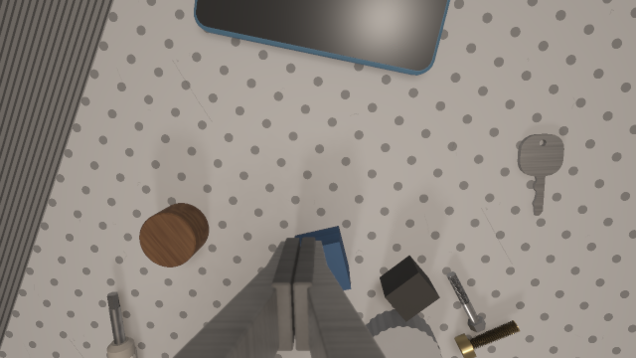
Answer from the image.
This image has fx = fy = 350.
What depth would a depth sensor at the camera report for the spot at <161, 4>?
about 21.2 centimeters
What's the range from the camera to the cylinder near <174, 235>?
about 21.3 centimeters
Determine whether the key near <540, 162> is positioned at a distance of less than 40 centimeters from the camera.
yes
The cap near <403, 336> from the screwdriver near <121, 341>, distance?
about 19.0 centimeters
